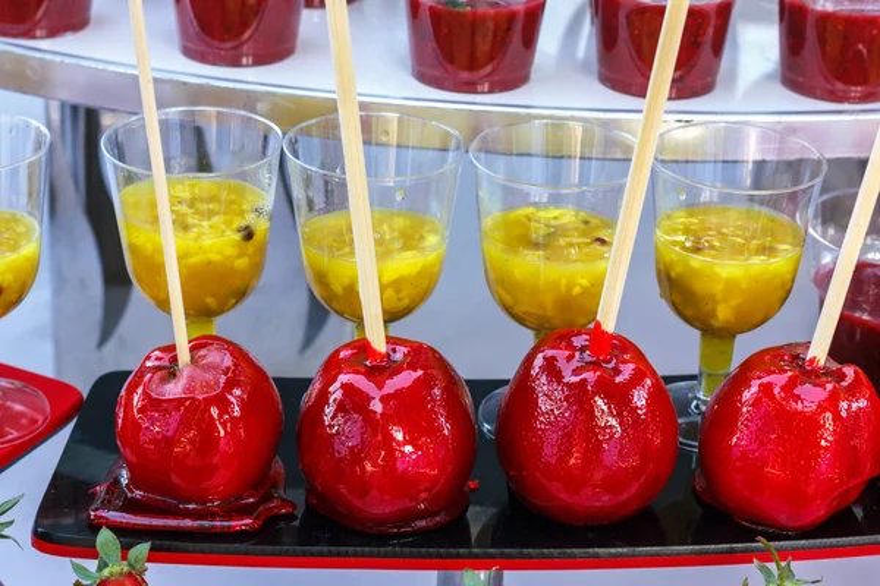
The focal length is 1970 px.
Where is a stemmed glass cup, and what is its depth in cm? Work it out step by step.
Pixel: (726, 238)
Edge pixels: (691, 449), (747, 126)
Span in the image = √((747 - 691)² + (449 - 126)²) = 328 px
True span ≈ 13.4 cm
Distance = focal length · true span / span in the image = 1970 · 13.4 / 328 = 80.5 cm
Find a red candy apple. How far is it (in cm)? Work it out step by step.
Pixel: (587, 431)
Edge pixels: (568, 330), (603, 523)
Span in the image = √((603 - 568)² + (523 - 330)²) = 196 px
True span ≈ 7.2 cm
Distance = focal length · true span / span in the image = 1970 · 7.2 / 196 = 72.4 cm
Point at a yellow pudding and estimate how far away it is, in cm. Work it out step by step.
Pixel: (198, 242)
Edge pixels: (121, 229), (264, 251)
Span in the image = √((264 - 121)² + (251 - 229)²) = 145 px
True span ≈ 6.0 cm
Distance = focal length · true span / span in the image = 1970 · 6.0 / 145 = 81.5 cm
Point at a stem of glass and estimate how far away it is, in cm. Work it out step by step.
Pixel: (713, 362)
Edge pixels: (703, 406), (720, 336)
Span in the image = √((720 - 703)² + (406 - 336)²) = 72 px
True span ≈ 3.1 cm
Distance = focal length · true span / span in the image = 1970 · 3.1 / 72 = 84.8 cm
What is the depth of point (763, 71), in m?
1.086
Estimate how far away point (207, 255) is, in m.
0.801
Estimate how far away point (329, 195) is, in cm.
80.0
